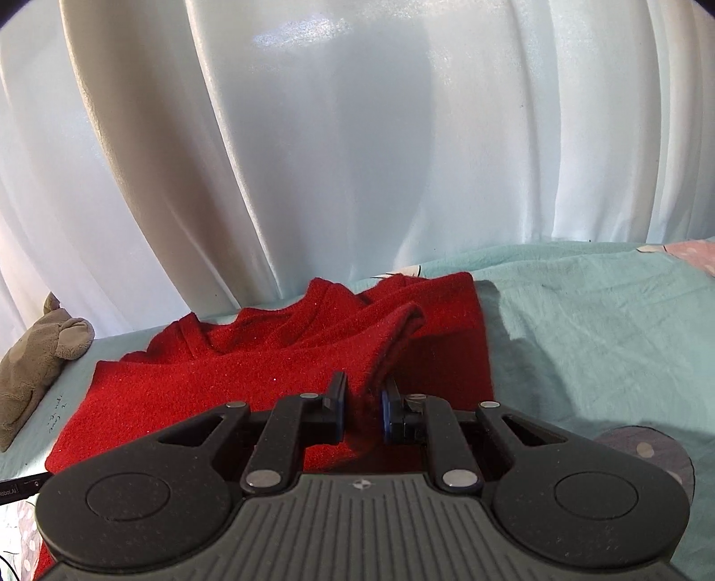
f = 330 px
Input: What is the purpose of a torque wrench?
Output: A torque wrench is used to tighten a fastener to a specified torque.
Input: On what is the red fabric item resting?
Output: The red fabric item is resting on a pale teal sheet.
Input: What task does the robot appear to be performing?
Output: Folding or handling a garment
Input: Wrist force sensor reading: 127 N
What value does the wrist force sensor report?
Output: 127 N
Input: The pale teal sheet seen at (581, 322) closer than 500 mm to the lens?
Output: Yes.
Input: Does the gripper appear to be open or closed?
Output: Mostly closed, with a small gap
